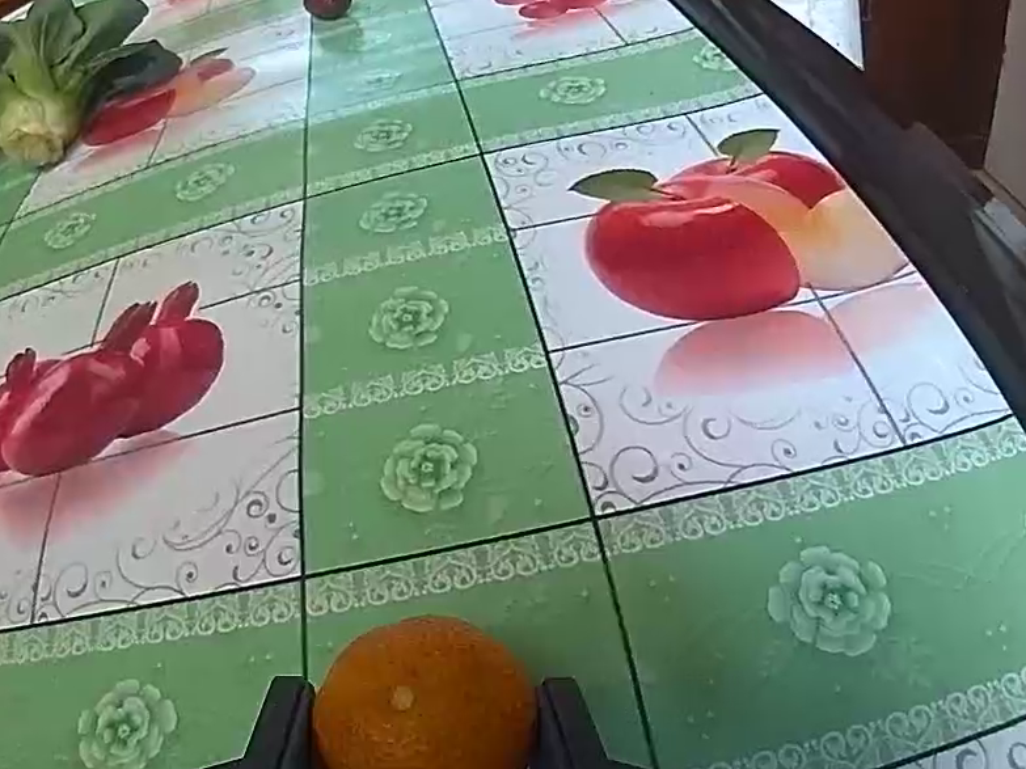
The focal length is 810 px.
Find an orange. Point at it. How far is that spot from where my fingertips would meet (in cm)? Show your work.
Where the fingertips would meet: at (419, 713), depth ≈ 12.9 cm
Orange: at (423, 742), depth ≈ 10.3 cm
Forward = object depth - fingertip depth = 10.3 - 12.9 = -2.6 cm
Right of the fingertips ≈ 0.0 cm
Down from the fingertips ≈ -0.3 cm
Distance = sqrt(forward^2 + right^2 + down^2) = sqrt((-2.6)^2 + 0.0^2 + (-0.3)^2) = 2.6 cm
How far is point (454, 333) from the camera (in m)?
0.190
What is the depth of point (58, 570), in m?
0.177
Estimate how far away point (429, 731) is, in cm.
10.4
